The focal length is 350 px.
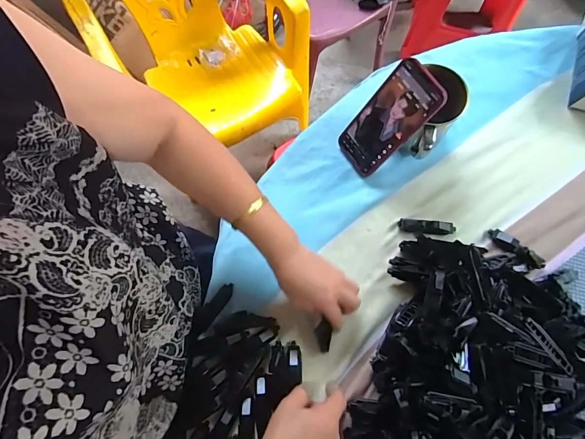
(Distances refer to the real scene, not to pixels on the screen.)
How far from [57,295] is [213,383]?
0.302m

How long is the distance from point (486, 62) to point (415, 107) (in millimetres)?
264

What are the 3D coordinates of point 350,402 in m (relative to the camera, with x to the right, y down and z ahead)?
(0.073, 0.229, 0.443)

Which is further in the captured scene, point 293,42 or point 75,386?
point 293,42

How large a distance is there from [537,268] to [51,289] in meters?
0.566

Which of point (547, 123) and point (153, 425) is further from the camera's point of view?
point (547, 123)

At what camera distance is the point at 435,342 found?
42.9 cm

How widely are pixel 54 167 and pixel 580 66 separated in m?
0.740

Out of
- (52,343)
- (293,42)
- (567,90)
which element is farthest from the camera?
(293,42)

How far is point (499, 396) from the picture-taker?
41.3 centimetres

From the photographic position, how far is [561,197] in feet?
1.736

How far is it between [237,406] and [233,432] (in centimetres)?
3.1

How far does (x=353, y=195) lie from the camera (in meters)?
0.531

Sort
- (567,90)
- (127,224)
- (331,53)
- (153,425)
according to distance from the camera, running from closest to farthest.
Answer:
1. (127,224)
2. (153,425)
3. (567,90)
4. (331,53)

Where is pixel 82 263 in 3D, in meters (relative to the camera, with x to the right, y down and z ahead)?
(-0.135, 0.028, 0.227)

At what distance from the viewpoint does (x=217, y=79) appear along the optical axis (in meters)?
1.189

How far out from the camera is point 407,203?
1.730ft

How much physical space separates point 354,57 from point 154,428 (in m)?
1.683

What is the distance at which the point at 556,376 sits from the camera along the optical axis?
1.340 feet

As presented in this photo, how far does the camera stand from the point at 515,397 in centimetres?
41.2

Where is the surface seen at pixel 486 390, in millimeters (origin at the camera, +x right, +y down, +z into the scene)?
(220, 195, 403)

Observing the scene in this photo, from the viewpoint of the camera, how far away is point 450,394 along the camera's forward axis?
1.288ft

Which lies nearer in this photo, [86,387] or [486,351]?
[86,387]
